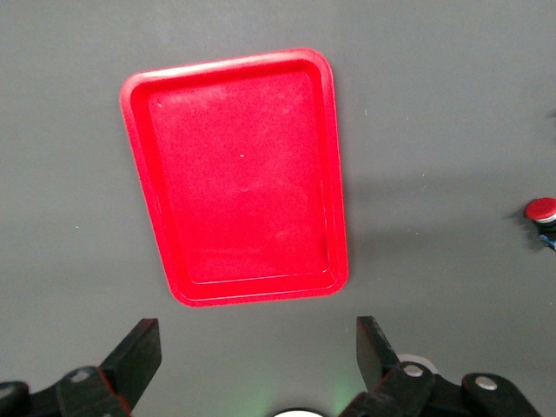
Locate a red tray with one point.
(x=239, y=174)
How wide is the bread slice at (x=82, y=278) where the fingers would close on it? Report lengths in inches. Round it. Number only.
no bread slice visible
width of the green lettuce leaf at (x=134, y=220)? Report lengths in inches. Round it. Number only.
green lettuce leaf not visible
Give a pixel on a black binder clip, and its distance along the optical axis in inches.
not in frame
